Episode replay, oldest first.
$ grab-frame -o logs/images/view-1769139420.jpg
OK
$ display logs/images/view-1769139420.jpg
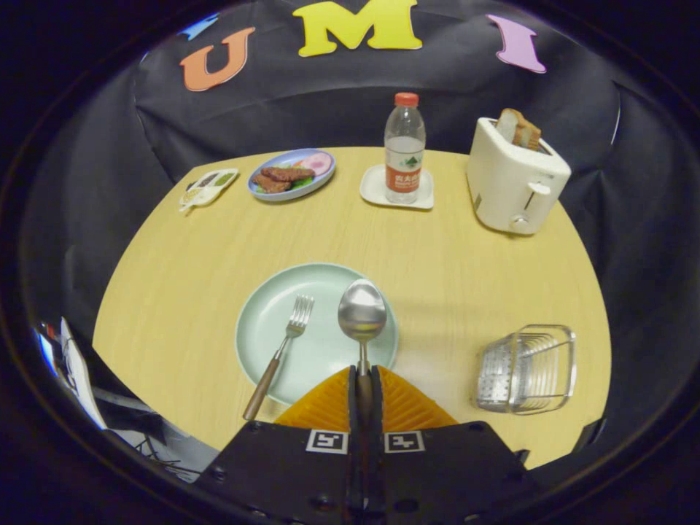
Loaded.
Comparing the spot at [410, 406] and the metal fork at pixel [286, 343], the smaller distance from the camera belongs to the spot at [410, 406].
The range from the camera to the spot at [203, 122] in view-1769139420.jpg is 56 cm.
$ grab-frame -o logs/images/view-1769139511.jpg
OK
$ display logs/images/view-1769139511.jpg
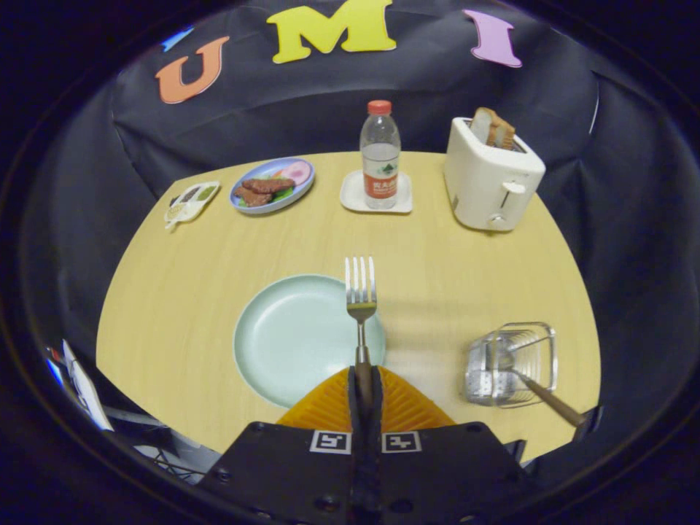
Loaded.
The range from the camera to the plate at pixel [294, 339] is 29 cm.
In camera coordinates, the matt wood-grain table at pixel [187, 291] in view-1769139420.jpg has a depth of 35 cm.
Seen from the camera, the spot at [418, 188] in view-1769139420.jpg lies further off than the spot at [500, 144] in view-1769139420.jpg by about 18 cm.
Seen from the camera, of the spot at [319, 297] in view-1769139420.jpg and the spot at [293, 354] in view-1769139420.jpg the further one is the spot at [319, 297] in view-1769139420.jpg.
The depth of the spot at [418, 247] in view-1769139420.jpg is 35 cm.
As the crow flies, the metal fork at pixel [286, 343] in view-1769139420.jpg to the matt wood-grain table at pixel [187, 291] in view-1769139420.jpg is 24 cm.
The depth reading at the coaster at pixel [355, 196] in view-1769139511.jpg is 46 cm.
